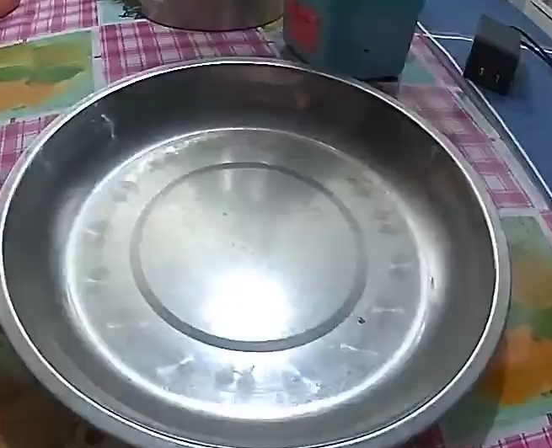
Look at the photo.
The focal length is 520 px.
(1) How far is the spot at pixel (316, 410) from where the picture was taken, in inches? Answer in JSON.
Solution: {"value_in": 7.7}
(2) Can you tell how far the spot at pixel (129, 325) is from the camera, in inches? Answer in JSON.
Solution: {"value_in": 8.4}
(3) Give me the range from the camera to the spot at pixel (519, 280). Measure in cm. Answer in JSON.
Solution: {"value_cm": 25.9}
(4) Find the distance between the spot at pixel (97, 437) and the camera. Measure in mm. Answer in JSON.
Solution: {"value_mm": 180}
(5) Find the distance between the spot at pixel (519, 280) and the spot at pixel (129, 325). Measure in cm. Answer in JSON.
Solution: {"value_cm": 20.2}
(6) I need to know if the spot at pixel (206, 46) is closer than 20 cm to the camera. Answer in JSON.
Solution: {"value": false}
